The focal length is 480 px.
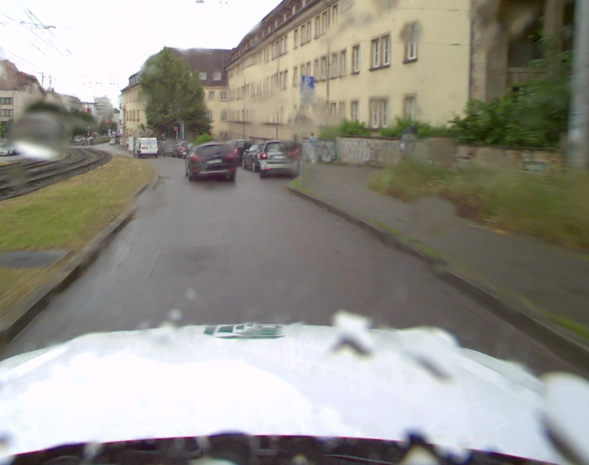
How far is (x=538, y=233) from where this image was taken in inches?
276

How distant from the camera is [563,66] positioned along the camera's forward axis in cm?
2182

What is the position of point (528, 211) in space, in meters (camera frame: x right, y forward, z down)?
(3.34, 7.55, -0.36)

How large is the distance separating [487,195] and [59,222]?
278 inches

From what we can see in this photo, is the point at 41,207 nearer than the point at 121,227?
No

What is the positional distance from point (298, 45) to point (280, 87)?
772cm

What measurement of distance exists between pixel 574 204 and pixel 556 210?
0.32 m

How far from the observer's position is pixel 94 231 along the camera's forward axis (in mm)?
7361

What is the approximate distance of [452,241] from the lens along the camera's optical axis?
6.51 meters

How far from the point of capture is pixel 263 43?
59.5 m

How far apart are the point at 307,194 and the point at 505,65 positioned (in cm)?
1370

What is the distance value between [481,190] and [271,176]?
11.2 meters

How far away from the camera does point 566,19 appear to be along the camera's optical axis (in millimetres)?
25677

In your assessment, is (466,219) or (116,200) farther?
(116,200)

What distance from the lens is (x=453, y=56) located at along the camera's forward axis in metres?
22.8

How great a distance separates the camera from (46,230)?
7.07 m

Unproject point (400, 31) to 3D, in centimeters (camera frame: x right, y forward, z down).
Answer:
(607, 2718, -1141)

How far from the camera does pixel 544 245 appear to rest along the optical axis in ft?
20.6

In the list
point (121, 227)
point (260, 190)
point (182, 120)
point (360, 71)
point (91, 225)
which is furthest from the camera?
point (182, 120)

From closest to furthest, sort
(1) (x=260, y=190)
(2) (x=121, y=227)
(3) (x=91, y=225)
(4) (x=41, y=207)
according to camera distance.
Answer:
(3) (x=91, y=225) < (2) (x=121, y=227) < (4) (x=41, y=207) < (1) (x=260, y=190)

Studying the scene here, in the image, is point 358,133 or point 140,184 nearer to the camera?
point 140,184

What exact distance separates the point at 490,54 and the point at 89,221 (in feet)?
61.4

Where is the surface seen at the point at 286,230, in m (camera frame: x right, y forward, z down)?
(-0.17, 8.04, -0.05)
